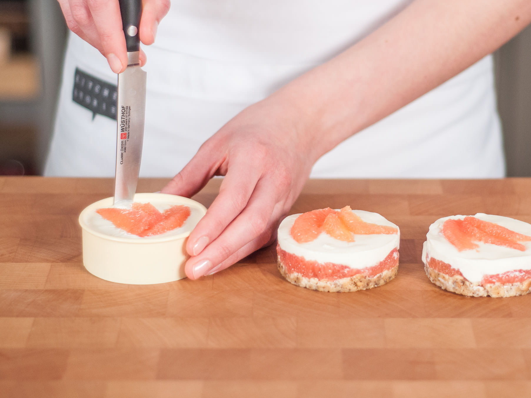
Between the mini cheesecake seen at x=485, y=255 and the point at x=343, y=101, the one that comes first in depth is the mini cheesecake seen at x=485, y=255.
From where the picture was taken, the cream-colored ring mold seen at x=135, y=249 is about 66.5 cm away.
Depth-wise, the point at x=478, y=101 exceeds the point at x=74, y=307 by 26.9 cm.
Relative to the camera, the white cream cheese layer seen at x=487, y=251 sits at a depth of 66.4 cm.
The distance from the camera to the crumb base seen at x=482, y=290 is 66.0 cm.
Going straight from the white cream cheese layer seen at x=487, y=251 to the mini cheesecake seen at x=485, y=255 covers 0.5 cm.
